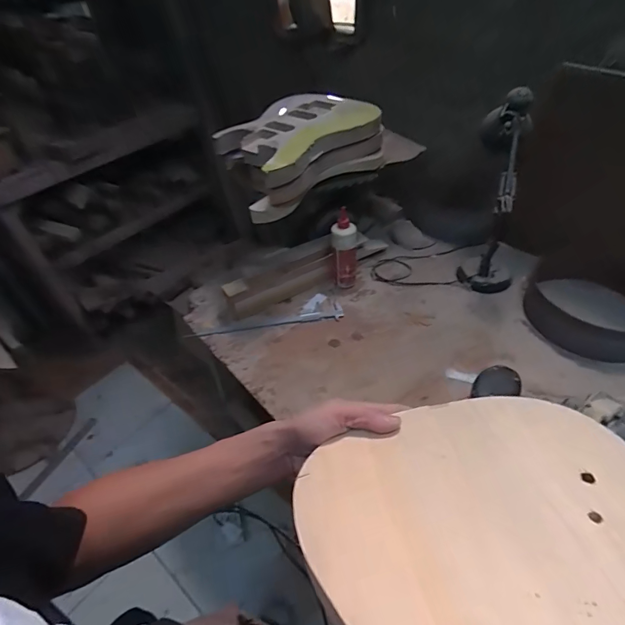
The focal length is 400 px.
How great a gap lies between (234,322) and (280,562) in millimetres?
773

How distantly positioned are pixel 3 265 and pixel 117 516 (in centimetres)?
168.0

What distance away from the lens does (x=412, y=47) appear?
1.324 metres

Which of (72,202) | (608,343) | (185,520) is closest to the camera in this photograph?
(185,520)

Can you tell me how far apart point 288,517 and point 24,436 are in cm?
111.8

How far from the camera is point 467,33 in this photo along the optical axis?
45.14 inches

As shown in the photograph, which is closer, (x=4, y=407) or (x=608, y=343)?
(x=608, y=343)

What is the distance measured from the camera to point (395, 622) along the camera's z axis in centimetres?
26.5

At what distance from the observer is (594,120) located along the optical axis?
0.888 metres

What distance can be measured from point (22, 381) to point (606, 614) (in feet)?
7.123

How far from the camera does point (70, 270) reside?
166.8 cm

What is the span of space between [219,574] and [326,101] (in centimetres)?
142.1

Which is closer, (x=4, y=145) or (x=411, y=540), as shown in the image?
(x=411, y=540)

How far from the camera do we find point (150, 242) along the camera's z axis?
6.410 feet

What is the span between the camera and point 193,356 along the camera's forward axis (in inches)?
72.98

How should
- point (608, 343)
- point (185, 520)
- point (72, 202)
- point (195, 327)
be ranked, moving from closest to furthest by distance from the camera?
1. point (185, 520)
2. point (608, 343)
3. point (195, 327)
4. point (72, 202)

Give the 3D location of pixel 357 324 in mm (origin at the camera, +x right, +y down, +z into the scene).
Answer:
(119, 31, 1049)

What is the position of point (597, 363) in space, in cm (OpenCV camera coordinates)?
(62.4, 11.2, 87.8)

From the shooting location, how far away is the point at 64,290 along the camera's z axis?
166.0 cm

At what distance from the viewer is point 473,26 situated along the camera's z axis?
112.7 centimetres

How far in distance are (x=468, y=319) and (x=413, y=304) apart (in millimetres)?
147

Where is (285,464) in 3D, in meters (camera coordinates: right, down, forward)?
(-0.028, 0.158, 0.416)

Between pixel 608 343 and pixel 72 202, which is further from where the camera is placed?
pixel 72 202
